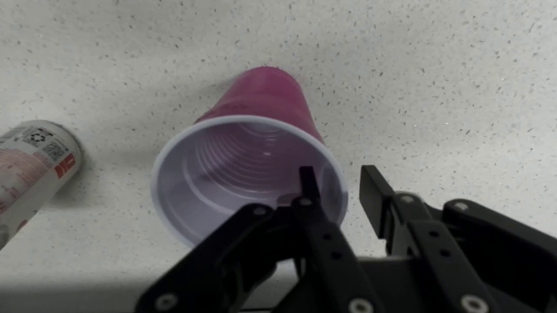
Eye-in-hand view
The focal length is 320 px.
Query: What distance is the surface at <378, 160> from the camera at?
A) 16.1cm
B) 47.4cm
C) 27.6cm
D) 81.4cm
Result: C
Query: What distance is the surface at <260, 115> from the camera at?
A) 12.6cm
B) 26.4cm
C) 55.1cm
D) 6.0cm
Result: A
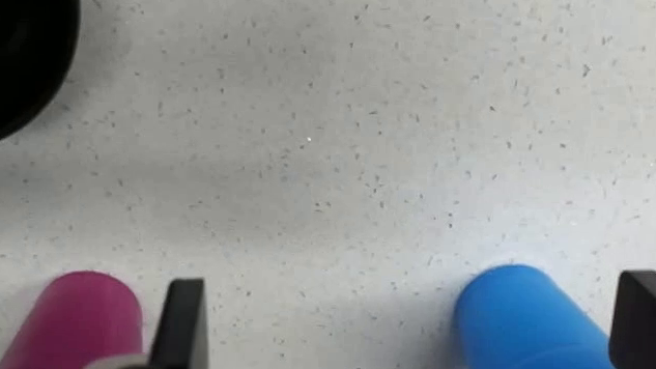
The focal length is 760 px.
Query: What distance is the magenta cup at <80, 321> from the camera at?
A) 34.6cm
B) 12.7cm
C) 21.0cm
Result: A
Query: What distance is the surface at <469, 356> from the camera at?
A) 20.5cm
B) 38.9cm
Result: B
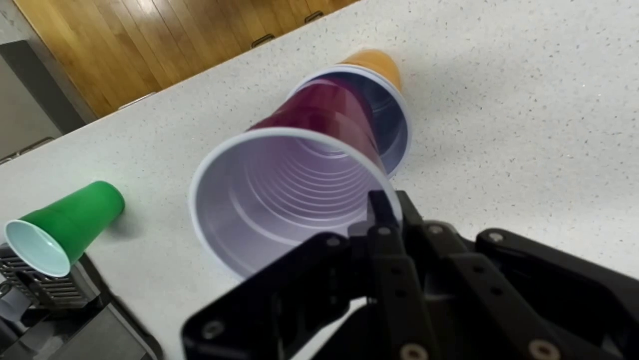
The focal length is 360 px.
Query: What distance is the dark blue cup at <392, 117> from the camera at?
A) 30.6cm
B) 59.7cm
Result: A
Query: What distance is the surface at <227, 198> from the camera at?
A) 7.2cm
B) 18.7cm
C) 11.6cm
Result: B
